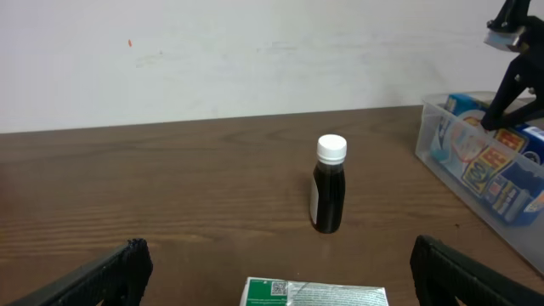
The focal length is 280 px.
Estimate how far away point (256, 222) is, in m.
0.340
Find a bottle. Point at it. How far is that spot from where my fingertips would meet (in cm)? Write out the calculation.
Where the fingertips would meet: pixel (271, 251), depth: about 9.5 cm
Bottle: pixel (329, 179), depth: about 28.9 cm
Forward = object depth - fingertip depth = 28.9 - 9.5 = 19.4 cm
Right of the fingertips: about 5.9 cm
Down from the fingertips: about -0.6 cm
Total distance = sqrt(forward^2 + right^2 + down^2) = sqrt(19.4^2 + 5.9^2 + (-0.6)^2) = 20.3 cm
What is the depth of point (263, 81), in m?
0.579
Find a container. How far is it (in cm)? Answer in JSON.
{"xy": [522, 236], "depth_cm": 28.1}
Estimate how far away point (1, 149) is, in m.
0.519
